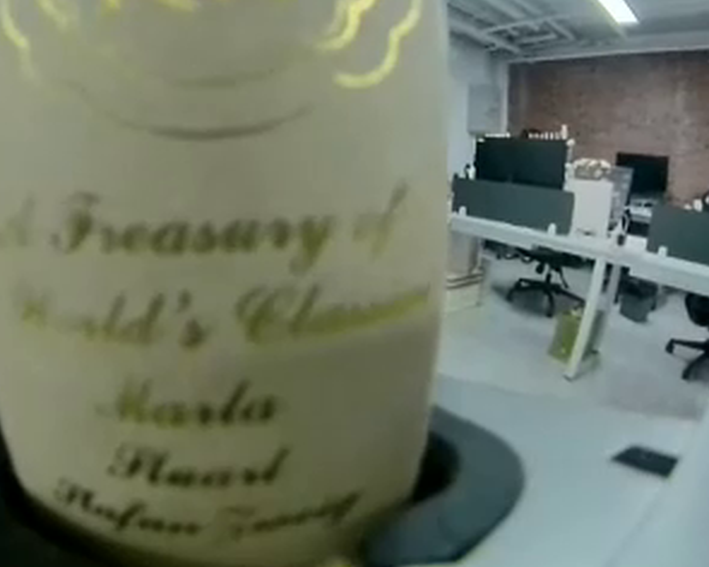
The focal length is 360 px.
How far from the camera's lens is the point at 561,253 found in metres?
3.025

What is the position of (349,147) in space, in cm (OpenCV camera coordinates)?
(0.0, -1.7, 4.5)

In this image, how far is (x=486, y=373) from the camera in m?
2.291

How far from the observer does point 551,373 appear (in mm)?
2325

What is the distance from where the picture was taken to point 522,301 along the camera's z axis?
3186 mm

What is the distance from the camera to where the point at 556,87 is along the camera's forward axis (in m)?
4.130

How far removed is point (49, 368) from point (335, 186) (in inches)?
1.85

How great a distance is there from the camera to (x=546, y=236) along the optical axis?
2076 mm

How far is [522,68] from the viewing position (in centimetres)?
430.4

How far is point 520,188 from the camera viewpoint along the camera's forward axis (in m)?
2.151

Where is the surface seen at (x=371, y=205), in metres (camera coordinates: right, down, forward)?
(0.002, -0.010, 0.048)

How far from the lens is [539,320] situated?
292.0cm

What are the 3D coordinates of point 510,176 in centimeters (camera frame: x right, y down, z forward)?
(99.3, -61.1, 224.0)
